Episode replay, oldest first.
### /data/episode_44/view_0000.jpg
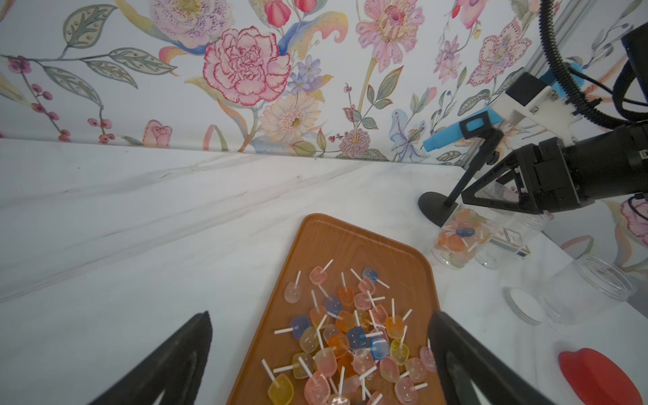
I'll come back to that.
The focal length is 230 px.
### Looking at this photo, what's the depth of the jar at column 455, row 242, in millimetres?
The jar at column 455, row 242 sits 341 millimetres from the camera.

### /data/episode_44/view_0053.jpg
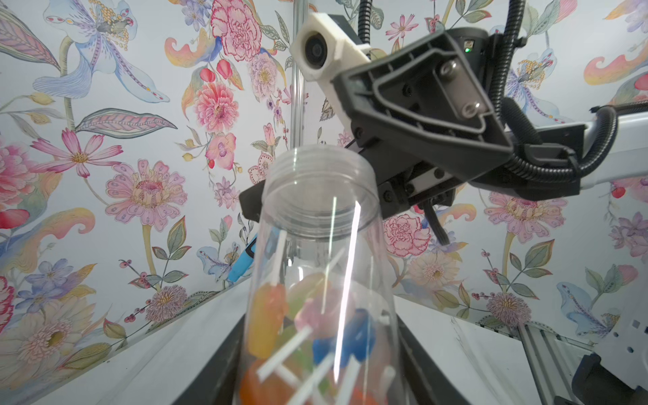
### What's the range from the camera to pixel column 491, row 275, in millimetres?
Looking through the camera, pixel column 491, row 275 is about 621 millimetres away.

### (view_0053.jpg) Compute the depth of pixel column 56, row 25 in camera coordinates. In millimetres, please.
The z-distance from the camera to pixel column 56, row 25 is 359 millimetres.

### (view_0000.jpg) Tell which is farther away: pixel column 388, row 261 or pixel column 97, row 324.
Comparing pixel column 388, row 261 with pixel column 97, row 324, the object at greater depth is pixel column 388, row 261.

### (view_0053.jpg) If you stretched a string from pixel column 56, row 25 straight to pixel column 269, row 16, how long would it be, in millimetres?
The 3D distance between pixel column 56, row 25 and pixel column 269, row 16 comes to 528 millimetres.

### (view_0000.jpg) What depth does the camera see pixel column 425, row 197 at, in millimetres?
The estimated depth of pixel column 425, row 197 from the camera is 520 millimetres.

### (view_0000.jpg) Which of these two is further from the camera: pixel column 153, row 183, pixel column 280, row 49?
Out of pixel column 153, row 183 and pixel column 280, row 49, the one further from the camera is pixel column 280, row 49.

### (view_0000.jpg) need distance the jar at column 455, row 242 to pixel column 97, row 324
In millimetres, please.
From the jar at column 455, row 242 to pixel column 97, row 324 it is 440 millimetres.

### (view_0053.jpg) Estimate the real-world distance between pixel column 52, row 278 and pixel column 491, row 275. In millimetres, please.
The distance from pixel column 52, row 278 to pixel column 491, row 275 is 953 millimetres.

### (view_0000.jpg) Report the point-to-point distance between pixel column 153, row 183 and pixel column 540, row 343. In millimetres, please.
Taking depth into account, pixel column 153, row 183 and pixel column 540, row 343 are 634 millimetres apart.

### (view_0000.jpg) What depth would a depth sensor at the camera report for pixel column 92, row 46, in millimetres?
Pixel column 92, row 46 is at a depth of 351 millimetres.

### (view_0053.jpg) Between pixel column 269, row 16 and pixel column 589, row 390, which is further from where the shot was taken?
Of the pair pixel column 589, row 390 and pixel column 269, row 16, the one farther out is pixel column 269, row 16.

